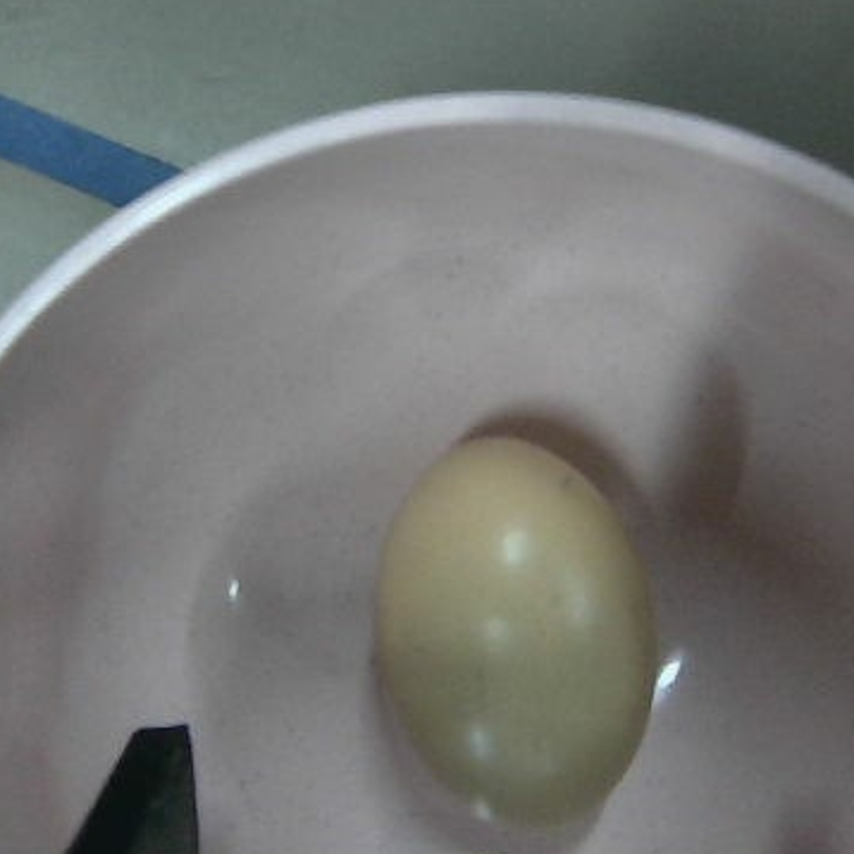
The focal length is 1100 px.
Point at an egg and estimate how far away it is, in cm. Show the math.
Pixel: (514, 642)
Endpoints: (515, 440), (515, 824)
Apparent span = 824 - 440 = 384 px
Physical span ≈ 5.5 cm
Distance = focal length · physical span / apparent span = 1100 · 5.5 / 384 = 15.8 cm
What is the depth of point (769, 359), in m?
0.16
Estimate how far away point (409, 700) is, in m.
0.16
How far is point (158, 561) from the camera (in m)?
0.18
